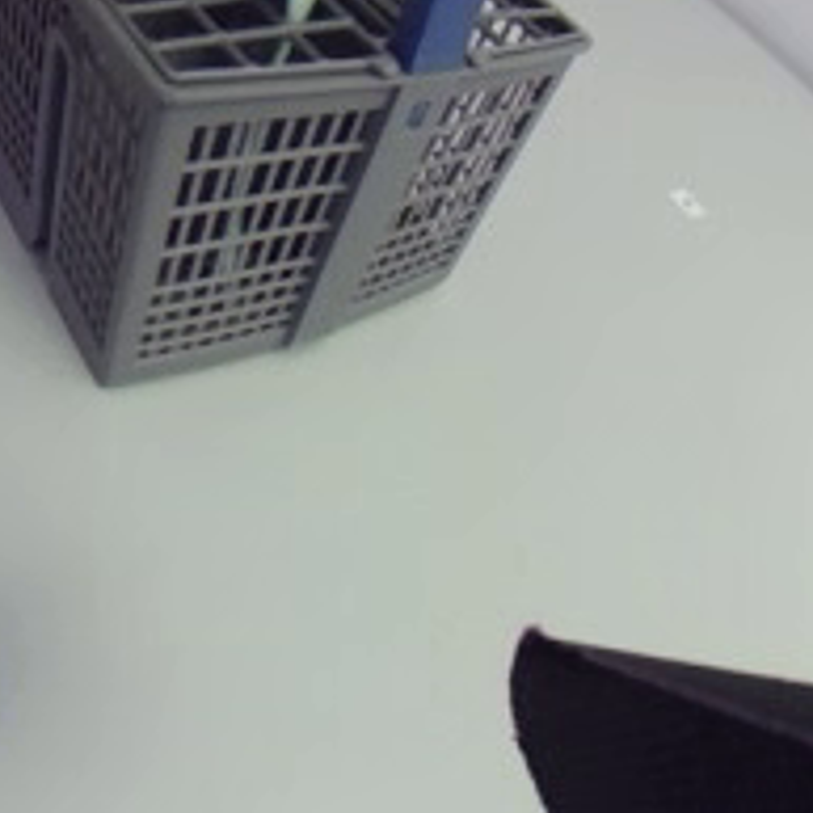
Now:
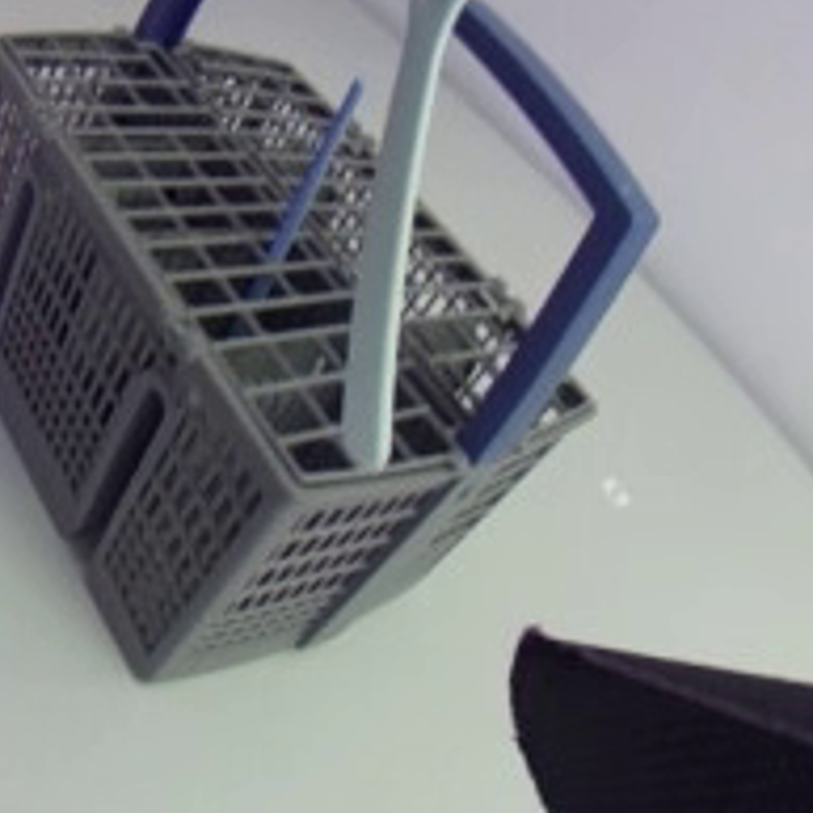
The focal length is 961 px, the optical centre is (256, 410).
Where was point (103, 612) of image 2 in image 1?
[65, 321]
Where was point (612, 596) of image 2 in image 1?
[685, 304]
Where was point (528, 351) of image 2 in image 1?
out of view
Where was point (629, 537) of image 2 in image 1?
[706, 247]
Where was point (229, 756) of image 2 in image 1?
[205, 461]
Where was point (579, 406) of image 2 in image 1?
[564, 34]
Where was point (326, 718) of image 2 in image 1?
[325, 421]
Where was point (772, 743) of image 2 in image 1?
on the gripper
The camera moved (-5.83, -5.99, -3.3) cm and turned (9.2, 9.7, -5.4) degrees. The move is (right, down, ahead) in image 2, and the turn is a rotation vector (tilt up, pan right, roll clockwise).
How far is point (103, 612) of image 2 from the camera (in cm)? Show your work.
Match in image 1: (65, 321)
Lens distortion: small
Without the rotation = (65, 321) rotated by (-9.2, -9.7, 5.4) degrees = (-108, 449)
Disparity in x = -108 - 103 = -211 px
Pixels from centre = -108 - 256 = -364 px
Depth = (focal length * move right - pixels from centre * move ahead) / disparity = (961 * (-5.83) - (-364) * (-3.3)) / (-211) = (-5602.63 - 1201.2) / (-211) = -6803.83 / (-211) = 32.2 cm
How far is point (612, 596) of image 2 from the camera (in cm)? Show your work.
Match in image 1: (685, 304)
Lens distortion: too large to triangulate
Estimated depth ~ 45.3 cm
